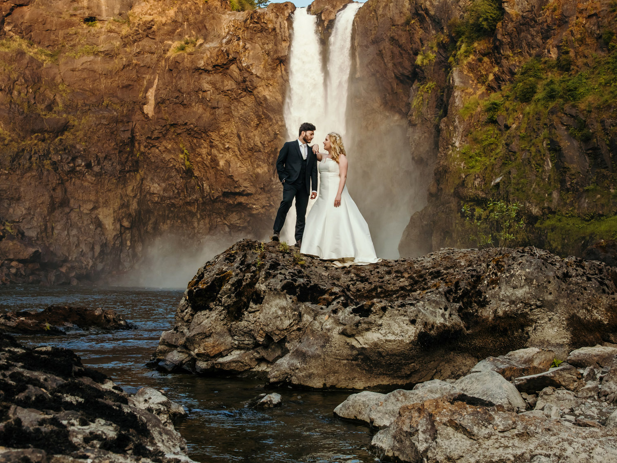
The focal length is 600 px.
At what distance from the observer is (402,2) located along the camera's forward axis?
144 feet

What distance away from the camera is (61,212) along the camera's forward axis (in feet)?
160

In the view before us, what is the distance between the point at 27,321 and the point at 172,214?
38.4m

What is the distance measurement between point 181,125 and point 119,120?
534 cm

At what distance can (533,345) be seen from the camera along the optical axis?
31.7 feet

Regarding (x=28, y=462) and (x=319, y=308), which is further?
(x=319, y=308)

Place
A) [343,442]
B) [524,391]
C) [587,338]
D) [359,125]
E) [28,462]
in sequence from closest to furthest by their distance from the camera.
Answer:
1. [28,462]
2. [343,442]
3. [524,391]
4. [587,338]
5. [359,125]

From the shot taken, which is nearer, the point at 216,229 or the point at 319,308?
the point at 319,308

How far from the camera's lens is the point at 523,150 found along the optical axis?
32305mm

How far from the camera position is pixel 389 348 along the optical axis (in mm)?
8772

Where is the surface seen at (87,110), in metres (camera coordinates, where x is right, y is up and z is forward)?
(-18.79, 10.30, 50.01)

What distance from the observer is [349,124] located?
1807 inches

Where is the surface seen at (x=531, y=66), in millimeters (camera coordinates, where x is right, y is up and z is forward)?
(12452, 9236, 33647)

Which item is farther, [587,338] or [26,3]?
[26,3]

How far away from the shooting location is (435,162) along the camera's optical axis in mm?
39292

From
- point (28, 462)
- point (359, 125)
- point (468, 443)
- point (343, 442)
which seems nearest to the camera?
point (28, 462)

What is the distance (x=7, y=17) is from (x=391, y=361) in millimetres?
52574

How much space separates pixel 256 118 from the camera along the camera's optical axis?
49.8 metres

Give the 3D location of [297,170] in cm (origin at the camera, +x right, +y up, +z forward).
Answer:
(-26, 132, 1298)

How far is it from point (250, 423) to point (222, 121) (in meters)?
45.1

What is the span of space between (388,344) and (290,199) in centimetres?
512

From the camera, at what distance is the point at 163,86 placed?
165 feet

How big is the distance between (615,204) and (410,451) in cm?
2607
